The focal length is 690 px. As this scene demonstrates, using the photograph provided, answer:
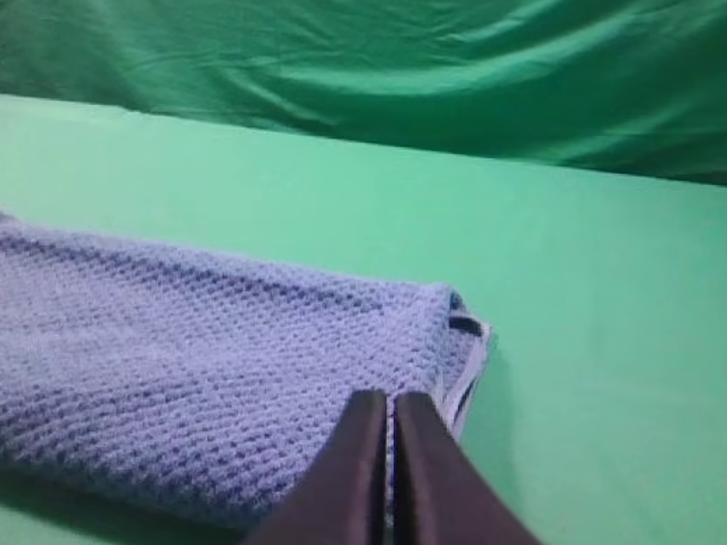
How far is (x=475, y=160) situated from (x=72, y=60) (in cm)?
55.8

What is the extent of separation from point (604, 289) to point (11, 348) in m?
0.375

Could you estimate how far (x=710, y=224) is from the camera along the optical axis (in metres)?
0.579

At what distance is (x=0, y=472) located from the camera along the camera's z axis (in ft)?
1.128

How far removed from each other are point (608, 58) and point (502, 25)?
11.1cm

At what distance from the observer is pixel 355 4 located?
744 mm

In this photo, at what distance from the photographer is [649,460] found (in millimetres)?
345

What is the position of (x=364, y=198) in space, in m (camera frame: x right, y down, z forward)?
(0.001, -0.068, 0.633)

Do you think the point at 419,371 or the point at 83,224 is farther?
the point at 83,224

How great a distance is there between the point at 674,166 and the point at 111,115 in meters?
0.652

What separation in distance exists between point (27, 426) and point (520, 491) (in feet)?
0.761

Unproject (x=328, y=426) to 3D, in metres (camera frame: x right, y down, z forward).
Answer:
(-0.016, 0.070, 0.320)

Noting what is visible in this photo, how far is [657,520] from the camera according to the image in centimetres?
31.3

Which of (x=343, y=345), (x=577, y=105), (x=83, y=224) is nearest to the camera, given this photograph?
(x=343, y=345)

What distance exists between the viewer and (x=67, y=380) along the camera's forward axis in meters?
0.354

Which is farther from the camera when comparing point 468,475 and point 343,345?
point 343,345

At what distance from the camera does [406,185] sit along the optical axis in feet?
2.164

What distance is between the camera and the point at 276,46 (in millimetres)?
800

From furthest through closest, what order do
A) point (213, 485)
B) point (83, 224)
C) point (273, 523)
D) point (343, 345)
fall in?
point (83, 224) → point (343, 345) → point (213, 485) → point (273, 523)

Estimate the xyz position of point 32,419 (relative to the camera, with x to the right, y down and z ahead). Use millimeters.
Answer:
(-154, 69, 335)

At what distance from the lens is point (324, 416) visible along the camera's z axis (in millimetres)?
327

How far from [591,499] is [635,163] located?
475 mm

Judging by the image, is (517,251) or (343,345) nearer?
(343,345)
